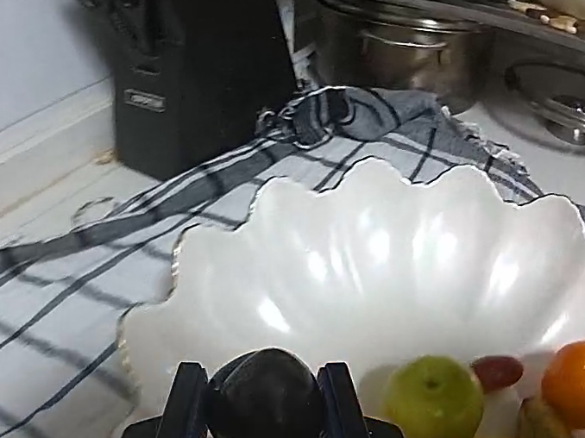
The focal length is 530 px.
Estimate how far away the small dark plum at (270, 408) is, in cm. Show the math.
True size ≈ 2.5 cm
Edges: (215, 436), (317, 385)
Size in the image = √((317 − 215)² + (436 − 385)²) = 114 px
Depth = focal length × true size / size in the image = 530 × 2.5 / 114 = 11.6 cm
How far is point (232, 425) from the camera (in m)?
0.107
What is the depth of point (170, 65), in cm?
37.1
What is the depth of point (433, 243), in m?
0.315
